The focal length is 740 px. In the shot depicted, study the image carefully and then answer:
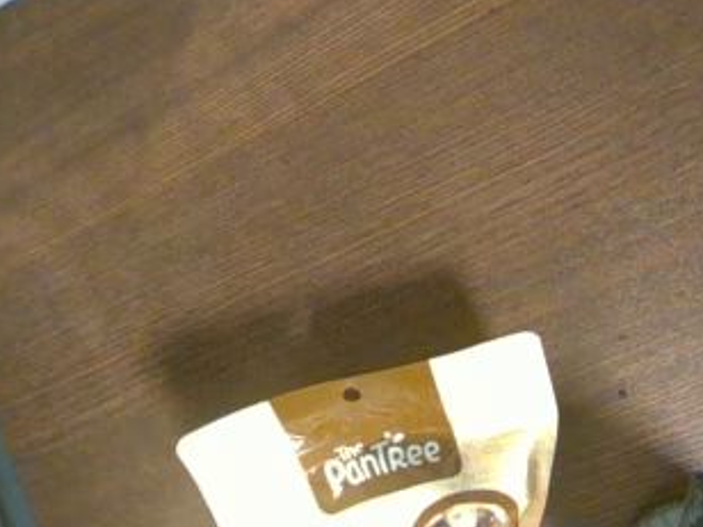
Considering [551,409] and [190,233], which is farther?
[190,233]

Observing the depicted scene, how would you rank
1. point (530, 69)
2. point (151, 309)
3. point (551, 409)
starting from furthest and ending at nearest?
point (151, 309) > point (530, 69) > point (551, 409)

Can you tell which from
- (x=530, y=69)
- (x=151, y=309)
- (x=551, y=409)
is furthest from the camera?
(x=151, y=309)

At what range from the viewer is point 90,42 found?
0.404 m

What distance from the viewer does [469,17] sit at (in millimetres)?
362

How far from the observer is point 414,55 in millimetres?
366

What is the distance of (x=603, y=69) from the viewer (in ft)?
1.142

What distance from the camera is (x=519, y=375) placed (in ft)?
1.016

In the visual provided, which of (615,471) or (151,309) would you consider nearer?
(615,471)

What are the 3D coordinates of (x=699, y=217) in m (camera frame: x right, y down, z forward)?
(0.153, -0.020, 0.337)

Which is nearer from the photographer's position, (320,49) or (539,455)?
(539,455)

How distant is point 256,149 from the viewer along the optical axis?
381mm

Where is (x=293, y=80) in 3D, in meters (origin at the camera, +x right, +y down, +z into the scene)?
(-0.030, -0.094, 0.379)

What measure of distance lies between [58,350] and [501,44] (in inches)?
11.08

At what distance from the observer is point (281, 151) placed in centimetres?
37.8

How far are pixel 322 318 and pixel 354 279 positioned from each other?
2.5cm

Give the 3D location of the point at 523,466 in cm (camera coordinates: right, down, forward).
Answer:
(7.2, 8.5, 31.9)

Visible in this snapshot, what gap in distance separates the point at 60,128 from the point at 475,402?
269 mm

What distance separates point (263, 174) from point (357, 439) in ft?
0.464

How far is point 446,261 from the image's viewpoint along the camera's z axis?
35.8 cm

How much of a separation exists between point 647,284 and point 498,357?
3.36 inches

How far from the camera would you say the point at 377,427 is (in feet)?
1.067

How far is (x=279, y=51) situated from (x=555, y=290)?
0.599 feet
